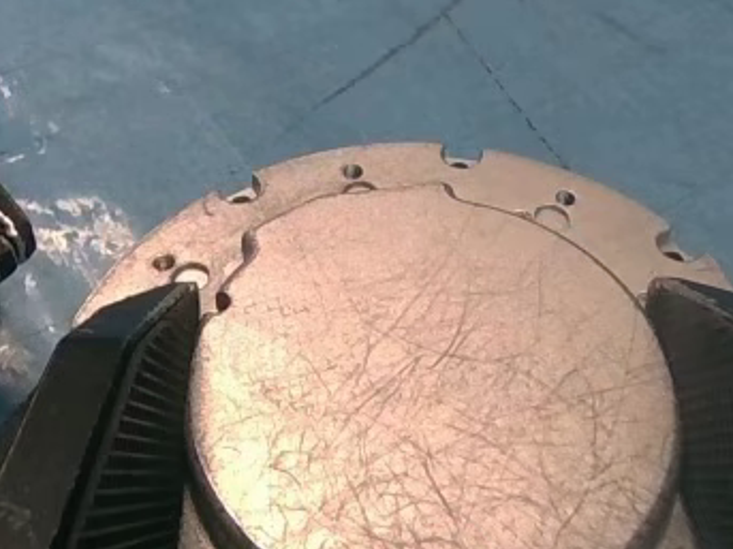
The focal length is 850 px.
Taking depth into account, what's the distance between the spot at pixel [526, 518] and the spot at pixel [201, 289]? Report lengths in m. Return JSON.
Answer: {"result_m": 0.050}
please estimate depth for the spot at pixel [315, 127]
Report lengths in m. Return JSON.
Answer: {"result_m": 0.188}
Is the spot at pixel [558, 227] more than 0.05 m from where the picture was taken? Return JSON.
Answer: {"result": true}
